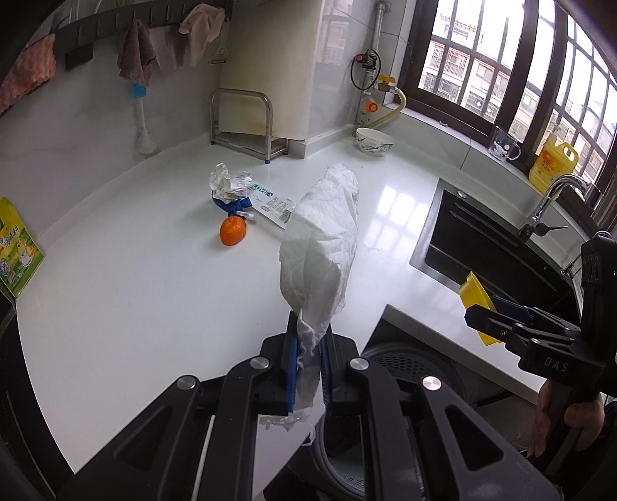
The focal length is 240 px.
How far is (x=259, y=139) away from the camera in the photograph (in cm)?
53.5

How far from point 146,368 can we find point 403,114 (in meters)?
0.871

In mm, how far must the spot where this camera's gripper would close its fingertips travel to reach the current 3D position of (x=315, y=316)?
38

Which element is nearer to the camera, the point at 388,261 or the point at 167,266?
the point at 167,266

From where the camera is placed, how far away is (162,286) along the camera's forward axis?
0.278 metres

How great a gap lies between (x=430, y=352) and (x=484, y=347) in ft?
0.302

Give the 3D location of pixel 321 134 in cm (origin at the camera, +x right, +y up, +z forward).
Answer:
(3.5, 33.9, 58.3)

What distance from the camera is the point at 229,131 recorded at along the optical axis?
0.523 meters

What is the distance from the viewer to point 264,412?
63 mm

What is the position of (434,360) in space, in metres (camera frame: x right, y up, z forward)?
(0.207, -0.169, 0.327)

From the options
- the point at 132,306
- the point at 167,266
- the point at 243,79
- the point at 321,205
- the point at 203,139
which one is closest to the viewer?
the point at 321,205

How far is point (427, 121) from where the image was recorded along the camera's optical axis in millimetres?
610

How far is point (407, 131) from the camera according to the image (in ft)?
2.107

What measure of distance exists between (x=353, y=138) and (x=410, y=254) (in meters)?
0.510

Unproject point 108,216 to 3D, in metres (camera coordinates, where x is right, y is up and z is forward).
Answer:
(-0.410, 0.087, 0.349)

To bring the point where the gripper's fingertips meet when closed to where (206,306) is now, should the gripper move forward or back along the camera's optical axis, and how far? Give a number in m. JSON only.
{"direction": "forward", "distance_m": 0.141}

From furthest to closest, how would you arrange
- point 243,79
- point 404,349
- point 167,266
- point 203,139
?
1. point 203,139
2. point 243,79
3. point 404,349
4. point 167,266

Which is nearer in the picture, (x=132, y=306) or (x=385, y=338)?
(x=132, y=306)

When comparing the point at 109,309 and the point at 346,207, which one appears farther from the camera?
the point at 109,309

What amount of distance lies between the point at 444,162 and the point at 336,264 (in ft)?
2.503

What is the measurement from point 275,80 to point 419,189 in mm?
432

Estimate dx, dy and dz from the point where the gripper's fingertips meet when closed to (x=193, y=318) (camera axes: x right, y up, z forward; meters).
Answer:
(-0.140, -0.038, 0.127)

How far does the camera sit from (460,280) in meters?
0.628

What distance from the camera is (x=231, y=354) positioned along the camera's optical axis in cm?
23.8

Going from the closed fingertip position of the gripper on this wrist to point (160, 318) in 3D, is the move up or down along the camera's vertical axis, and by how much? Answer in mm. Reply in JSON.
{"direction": "down", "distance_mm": 40}

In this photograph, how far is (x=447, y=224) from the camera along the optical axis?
2.074 feet

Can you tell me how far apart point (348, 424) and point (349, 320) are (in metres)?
0.314
